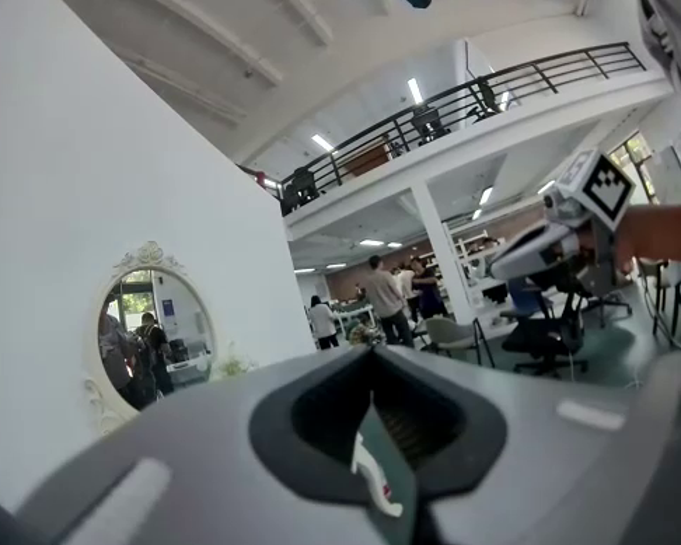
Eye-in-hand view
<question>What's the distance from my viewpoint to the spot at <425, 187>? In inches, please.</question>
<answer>104.4 inches.</answer>
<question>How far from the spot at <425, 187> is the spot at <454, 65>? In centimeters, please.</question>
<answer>352.8 centimeters.</answer>
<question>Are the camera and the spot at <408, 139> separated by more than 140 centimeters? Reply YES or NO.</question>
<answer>YES.</answer>
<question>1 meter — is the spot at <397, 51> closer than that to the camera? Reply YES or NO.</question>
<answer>NO.</answer>
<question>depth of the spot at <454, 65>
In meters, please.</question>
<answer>2.874 meters.</answer>
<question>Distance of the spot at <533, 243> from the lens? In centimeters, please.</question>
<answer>18.0 centimeters.</answer>
